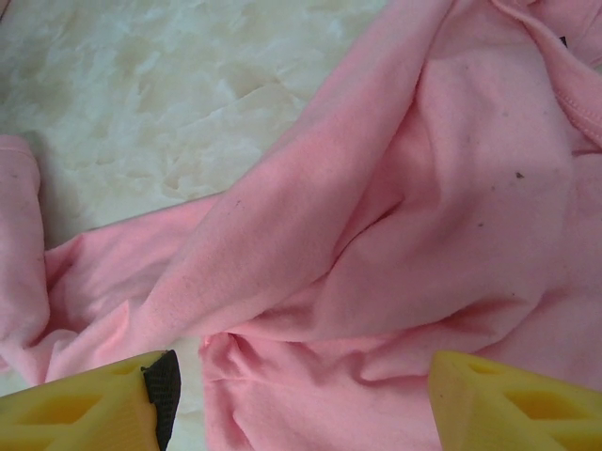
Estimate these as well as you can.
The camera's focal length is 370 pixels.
Say how much deeper the point at x=465, y=217 sits than the point at x=59, y=425.
3.9 inches

Looking at this photo, what's the depth of the point at x=575, y=157?
6.5 inches

Depth estimate for the point at x=42, y=272, please.
9.6 inches

Give the depth of the point at x=205, y=403 relative to the camera.
7.1 inches

Can you estimate how far the point at x=42, y=272 is from the point at x=465, y=217?
10.2 inches

distance from camera to the point at x=255, y=259?
6.1 inches

distance from camera to the point at x=502, y=310?
6.0 inches

